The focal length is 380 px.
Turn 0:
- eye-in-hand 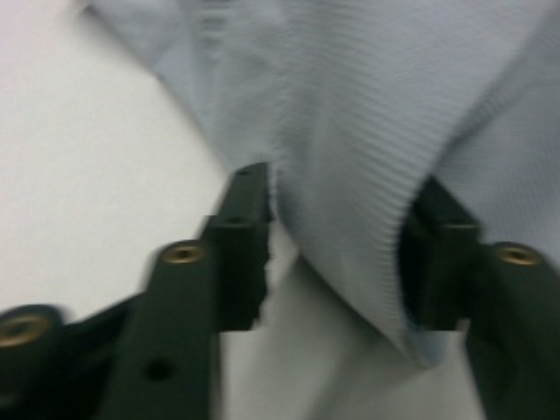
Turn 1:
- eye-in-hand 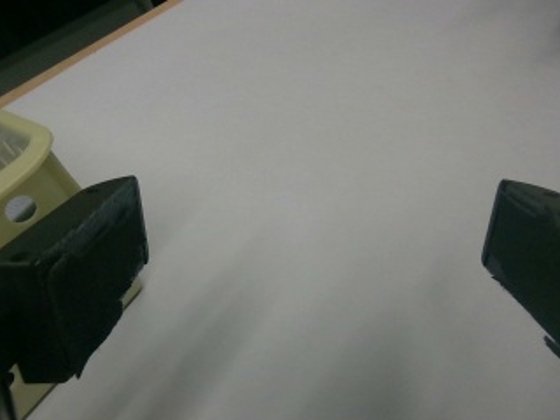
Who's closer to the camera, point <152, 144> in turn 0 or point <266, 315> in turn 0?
point <266, 315> in turn 0

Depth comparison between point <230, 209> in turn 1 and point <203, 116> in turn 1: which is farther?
point <203, 116> in turn 1

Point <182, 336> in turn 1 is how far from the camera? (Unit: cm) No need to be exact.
16

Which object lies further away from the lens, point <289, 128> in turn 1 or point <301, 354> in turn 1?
point <289, 128> in turn 1

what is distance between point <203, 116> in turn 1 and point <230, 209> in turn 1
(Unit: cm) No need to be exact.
10

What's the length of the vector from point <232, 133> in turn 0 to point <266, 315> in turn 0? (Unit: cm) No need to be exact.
6

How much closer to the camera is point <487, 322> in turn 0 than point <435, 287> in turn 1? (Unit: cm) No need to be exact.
8

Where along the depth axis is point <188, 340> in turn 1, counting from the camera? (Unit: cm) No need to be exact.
16

